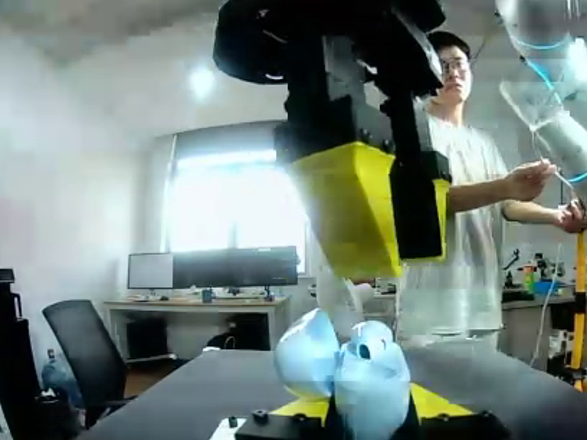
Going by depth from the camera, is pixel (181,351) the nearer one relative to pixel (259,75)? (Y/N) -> N
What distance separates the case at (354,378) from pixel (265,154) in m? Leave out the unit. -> 3.03
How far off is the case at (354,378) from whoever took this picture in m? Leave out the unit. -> 0.08
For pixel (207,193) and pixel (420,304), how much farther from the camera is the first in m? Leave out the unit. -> 2.38
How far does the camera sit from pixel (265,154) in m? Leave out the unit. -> 3.01
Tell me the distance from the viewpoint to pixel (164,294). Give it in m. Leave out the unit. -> 2.53
